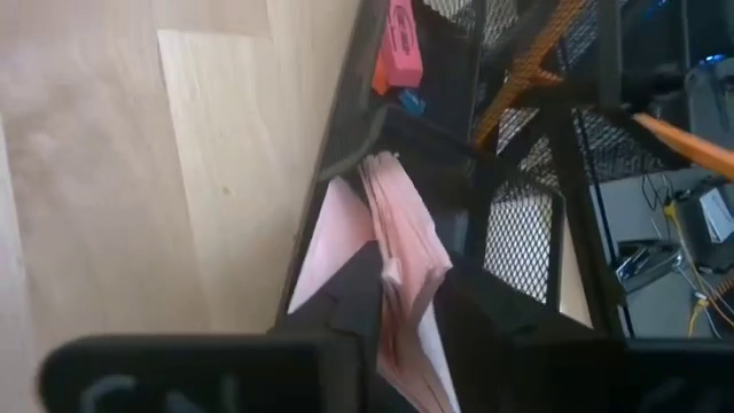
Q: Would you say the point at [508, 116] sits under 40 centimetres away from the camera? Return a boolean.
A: true
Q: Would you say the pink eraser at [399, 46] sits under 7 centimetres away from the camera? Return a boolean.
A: false
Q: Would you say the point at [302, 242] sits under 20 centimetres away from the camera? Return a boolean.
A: true
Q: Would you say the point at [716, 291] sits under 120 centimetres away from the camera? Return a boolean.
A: false
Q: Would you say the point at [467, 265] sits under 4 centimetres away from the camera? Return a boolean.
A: false
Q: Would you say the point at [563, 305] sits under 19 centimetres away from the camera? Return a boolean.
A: false
